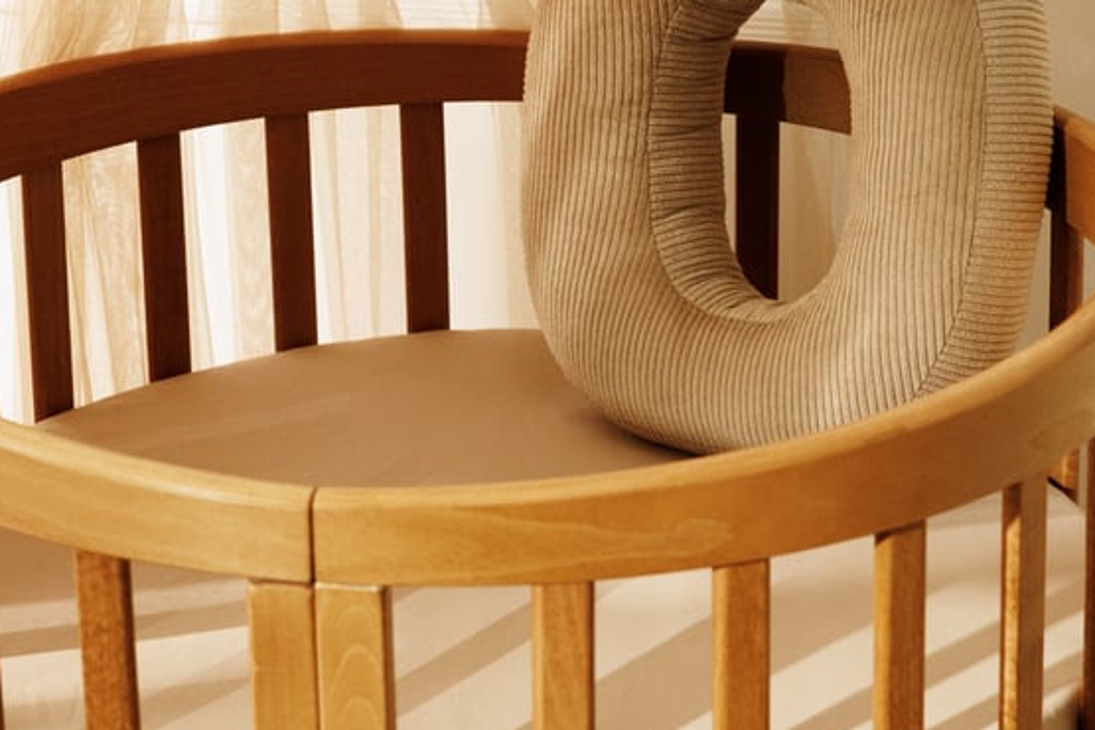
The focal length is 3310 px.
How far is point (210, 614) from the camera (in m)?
1.828
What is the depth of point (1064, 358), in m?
1.643
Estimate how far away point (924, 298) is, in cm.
183.9
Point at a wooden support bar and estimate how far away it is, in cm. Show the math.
Pixel: (48, 292)
Endpoints: (42, 164), (52, 415)
Size in pixels = sqrt((52 - 42)^2 + (415 - 164)^2) = 251 px
Real size ≈ 15.6 cm
Depth = focal length * real size / size in pixels = 3310 * 15.6 / 251 = 205.7 cm
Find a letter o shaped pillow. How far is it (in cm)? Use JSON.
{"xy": [665, 135], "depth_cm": 196.7}
